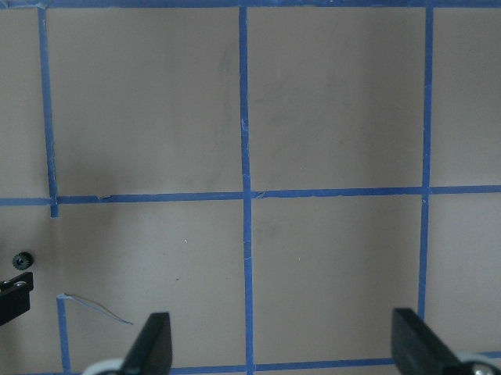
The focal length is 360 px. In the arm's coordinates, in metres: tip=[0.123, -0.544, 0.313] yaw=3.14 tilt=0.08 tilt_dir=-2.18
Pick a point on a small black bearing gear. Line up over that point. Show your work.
Small black bearing gear: at (23, 259)
Spot straight below the gripper: (250, 221)
Gap right in the image ≈ -0.289 m
Gap up in the image ≈ -0.040 m
Image right, in the arm's axes = (cos(yaw), sin(yaw)) = (cos(3.14), sin(3.14)) = (-1.000, 0.002)
Image up, in the arm's axes = (-sin(yaw), cos(yaw)) = (-0.002, -1.000)
Move = gap right × image right + gap up × image up = -0.289 × (-1.000, 0.002) + (-0.040) × (-0.002, -1.000) = (0.289, 0.039) m
New position = tip + move = (0.123, -0.544) + (0.289, 0.039) = (0.412, -0.505) m
Distance to move = √(0.289² + 0.039²) = 0.292 m
Lined up before moving (within 0.02 m)? 0.292 ≥ 0.02, so no
